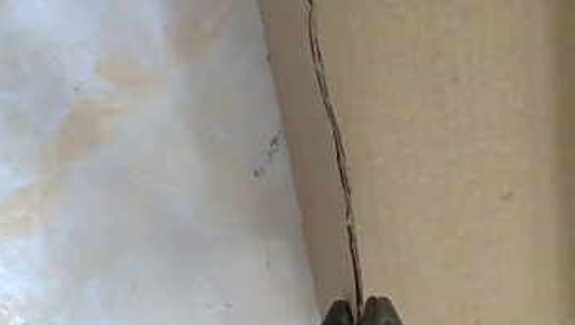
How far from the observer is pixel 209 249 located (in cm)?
16.9

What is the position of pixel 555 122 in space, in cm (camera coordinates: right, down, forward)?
(6.7, -1.0, 17.3)

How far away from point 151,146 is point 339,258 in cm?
5.0

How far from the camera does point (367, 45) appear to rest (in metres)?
0.157

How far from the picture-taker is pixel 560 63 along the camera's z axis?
16.8 cm

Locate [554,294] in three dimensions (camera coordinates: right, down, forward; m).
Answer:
(0.074, 0.036, 0.188)

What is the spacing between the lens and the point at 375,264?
17.3 cm

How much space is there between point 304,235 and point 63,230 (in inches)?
2.13

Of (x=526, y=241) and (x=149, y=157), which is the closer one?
(x=149, y=157)

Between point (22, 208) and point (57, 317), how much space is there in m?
0.028

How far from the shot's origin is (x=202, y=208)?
0.166 metres

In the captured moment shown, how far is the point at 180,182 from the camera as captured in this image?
0.535 ft

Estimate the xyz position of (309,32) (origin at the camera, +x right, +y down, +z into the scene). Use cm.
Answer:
(0.5, -2.7, 15.4)

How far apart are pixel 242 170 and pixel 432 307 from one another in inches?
2.42

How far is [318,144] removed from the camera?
16.2cm

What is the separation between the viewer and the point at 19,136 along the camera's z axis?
155mm

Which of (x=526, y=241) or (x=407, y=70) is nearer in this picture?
(x=407, y=70)

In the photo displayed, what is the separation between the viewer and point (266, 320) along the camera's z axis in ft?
0.585

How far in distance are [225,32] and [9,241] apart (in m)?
0.066

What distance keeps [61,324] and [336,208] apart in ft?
0.228
